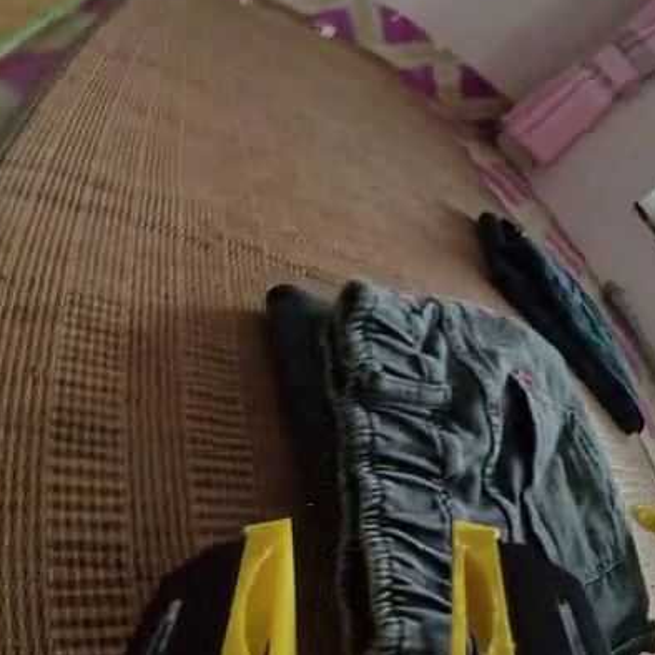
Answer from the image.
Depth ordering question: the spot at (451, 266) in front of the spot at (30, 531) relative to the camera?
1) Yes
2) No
2) No
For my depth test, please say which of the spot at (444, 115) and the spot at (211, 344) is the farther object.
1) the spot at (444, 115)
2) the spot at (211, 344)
1) the spot at (444, 115)
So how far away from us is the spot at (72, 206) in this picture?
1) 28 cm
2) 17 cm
1) 28 cm
